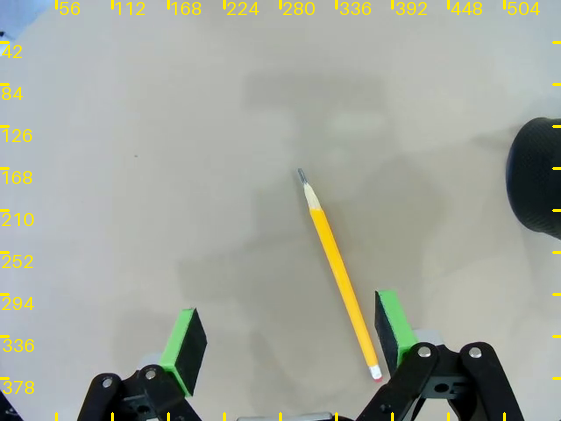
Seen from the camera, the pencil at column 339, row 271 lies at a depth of 0.19 m.
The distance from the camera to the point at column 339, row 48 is 0.16 m.
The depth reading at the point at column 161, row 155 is 0.19 m.
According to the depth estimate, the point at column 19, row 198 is 0.20 m from the camera.
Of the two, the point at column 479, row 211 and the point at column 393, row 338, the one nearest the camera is the point at column 393, row 338.
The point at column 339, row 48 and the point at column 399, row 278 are 0.15 m apart.
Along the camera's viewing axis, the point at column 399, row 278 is 0.19 m out.
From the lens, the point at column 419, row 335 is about 0.11 m away.
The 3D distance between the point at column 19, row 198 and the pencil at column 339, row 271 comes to 0.26 m.
